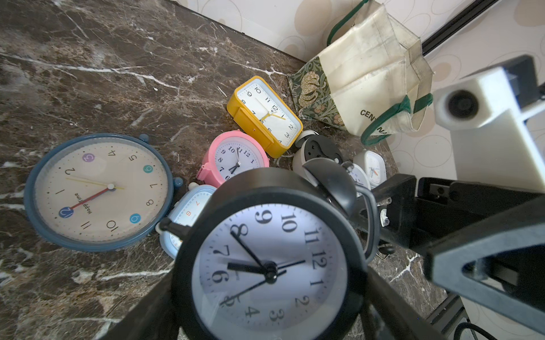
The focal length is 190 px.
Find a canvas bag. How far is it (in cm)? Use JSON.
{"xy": [362, 87], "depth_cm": 41.6}
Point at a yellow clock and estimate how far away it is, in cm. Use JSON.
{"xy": [262, 114], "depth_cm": 38.2}
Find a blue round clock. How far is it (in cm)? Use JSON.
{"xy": [99, 189], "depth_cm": 20.8}
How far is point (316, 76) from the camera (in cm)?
47.5
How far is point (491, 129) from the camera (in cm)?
13.0
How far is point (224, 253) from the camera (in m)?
0.078
